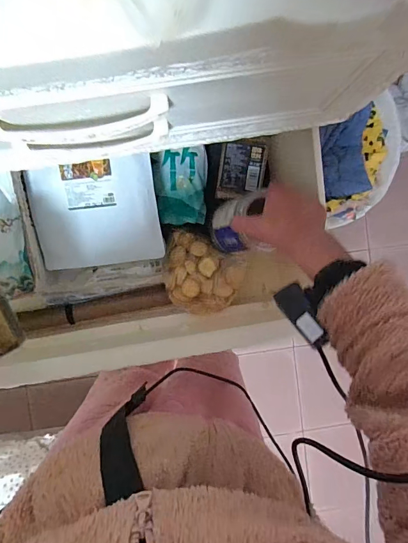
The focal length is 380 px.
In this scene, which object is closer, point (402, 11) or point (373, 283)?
point (402, 11)

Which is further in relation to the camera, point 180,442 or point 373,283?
point 180,442

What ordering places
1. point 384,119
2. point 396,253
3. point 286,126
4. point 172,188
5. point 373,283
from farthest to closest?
point 396,253, point 384,119, point 172,188, point 286,126, point 373,283

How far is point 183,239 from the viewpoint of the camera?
1.948 feet

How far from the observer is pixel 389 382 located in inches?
11.03

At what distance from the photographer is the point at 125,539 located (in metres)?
0.211

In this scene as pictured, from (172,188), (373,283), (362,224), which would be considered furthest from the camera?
(362,224)

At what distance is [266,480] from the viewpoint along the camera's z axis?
0.357m

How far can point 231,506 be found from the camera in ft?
0.822

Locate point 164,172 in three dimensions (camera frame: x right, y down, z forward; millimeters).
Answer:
(-59, -148, 563)

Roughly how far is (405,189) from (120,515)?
4.681 ft

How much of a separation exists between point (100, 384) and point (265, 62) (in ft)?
2.128

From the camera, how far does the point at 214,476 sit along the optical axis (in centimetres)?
34.1

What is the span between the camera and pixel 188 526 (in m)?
0.220

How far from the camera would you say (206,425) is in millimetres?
375

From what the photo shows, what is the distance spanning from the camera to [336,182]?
1108 mm

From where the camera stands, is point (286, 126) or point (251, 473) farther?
point (286, 126)

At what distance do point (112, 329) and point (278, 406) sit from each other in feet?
3.042

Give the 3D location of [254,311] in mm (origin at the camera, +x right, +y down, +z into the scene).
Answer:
(81, 64, 601)

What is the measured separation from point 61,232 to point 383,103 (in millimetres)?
964

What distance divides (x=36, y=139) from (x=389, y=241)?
1.359 metres

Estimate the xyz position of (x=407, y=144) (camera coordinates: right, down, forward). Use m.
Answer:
(0.613, -0.382, 1.132)

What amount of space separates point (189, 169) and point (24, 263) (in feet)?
0.881
